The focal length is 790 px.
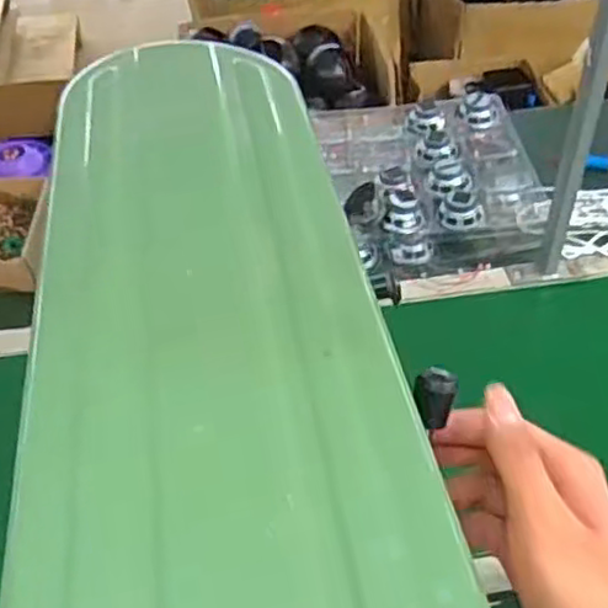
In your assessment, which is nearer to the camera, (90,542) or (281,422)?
(90,542)

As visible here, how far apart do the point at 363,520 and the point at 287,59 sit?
1.64m

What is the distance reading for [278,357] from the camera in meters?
0.28

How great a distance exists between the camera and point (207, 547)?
0.739ft

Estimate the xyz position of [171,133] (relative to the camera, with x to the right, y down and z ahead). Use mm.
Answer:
(-66, -84, 394)

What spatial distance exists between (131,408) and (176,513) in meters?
0.04

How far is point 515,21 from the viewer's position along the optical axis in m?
2.21

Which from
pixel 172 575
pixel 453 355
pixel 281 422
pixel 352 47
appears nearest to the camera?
pixel 172 575

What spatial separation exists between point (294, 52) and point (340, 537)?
1704mm

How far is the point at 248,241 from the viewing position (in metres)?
0.33

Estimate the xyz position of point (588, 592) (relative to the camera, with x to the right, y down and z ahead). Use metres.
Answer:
(0.113, 0.115, 0.312)

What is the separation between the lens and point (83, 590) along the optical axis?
0.21 meters

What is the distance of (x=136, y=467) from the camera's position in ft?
0.80

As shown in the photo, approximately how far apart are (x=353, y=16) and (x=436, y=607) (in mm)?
1909

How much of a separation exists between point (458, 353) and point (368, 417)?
78.3 cm

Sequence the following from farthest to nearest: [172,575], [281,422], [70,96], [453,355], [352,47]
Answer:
1. [352,47]
2. [453,355]
3. [70,96]
4. [281,422]
5. [172,575]

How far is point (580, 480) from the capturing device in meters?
0.34

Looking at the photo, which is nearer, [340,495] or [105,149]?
[340,495]

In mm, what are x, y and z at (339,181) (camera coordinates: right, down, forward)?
(56, -197, 1296)

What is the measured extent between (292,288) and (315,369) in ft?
0.15

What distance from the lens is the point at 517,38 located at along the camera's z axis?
7.304 feet

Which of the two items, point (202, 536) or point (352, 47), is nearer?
point (202, 536)

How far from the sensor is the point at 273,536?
9.02 inches
